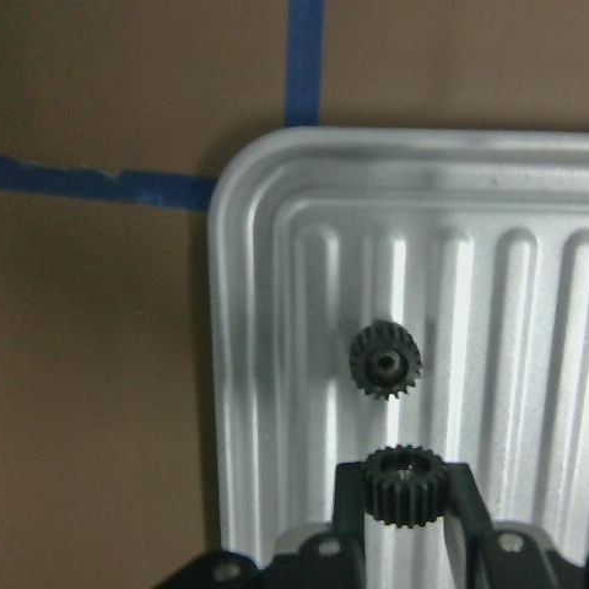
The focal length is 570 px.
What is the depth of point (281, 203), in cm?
16.9
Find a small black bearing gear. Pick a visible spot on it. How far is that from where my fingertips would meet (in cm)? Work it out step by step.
Where the fingertips would meet: at (402, 499), depth ~ 16.0 cm
Small black bearing gear: at (405, 477), depth ~ 13.9 cm
Ahead = object depth - fingertip depth = 13.9 - 16.0 = -2.1 cm
Right of the fingertips ~ -0.1 cm
Down from the fingertips ~ -1.3 cm
Total distance = sqrt(ahead**2 + right**2 + down**2) = sqrt((-2.1)**2 + (-0.1)**2 + (-1.3)**2) = 2.5 cm
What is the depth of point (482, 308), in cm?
17.7
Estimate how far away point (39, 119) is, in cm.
16.6
